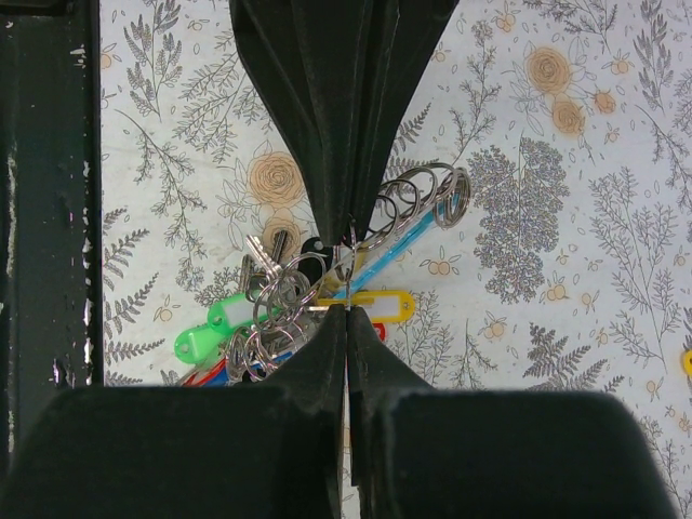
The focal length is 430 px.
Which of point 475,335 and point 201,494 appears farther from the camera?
point 475,335

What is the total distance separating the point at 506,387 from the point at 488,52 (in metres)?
0.258

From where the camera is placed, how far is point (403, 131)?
0.311 meters

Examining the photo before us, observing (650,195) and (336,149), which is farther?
(650,195)

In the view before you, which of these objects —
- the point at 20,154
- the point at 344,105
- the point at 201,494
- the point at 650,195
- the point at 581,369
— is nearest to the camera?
the point at 201,494

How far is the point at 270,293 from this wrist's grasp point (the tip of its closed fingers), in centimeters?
13.3

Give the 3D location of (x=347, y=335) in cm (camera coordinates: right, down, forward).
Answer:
(-0.1, 1.9, 11.5)

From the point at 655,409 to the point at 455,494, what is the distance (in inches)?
15.40

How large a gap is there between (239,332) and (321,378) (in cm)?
19.0

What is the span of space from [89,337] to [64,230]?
6.9cm

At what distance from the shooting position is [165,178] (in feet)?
0.912

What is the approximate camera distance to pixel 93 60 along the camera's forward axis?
0.276 metres

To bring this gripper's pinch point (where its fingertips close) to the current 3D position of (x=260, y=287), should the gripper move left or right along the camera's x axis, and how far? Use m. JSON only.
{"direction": "left", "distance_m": 0.058}

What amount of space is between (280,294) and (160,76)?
169 mm

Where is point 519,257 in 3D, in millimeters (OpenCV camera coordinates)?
(128, -5, 318)

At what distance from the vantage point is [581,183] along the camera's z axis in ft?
1.094

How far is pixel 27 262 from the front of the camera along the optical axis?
25.8 centimetres

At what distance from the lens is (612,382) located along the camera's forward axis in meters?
0.324

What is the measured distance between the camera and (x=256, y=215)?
28.7cm

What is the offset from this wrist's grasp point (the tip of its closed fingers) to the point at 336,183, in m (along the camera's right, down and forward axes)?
(-0.003, -0.042, -0.026)

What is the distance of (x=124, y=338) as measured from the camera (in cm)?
26.5

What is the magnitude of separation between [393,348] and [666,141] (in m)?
0.292

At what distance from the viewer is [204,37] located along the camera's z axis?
0.291 m

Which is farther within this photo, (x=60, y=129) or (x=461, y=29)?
(x=461, y=29)

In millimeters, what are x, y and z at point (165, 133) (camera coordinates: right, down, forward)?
(-123, -87, 281)

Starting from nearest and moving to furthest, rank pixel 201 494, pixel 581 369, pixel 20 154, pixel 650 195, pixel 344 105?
pixel 201 494
pixel 344 105
pixel 20 154
pixel 581 369
pixel 650 195

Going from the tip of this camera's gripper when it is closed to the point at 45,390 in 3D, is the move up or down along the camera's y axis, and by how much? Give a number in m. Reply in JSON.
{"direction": "down", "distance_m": 0.058}
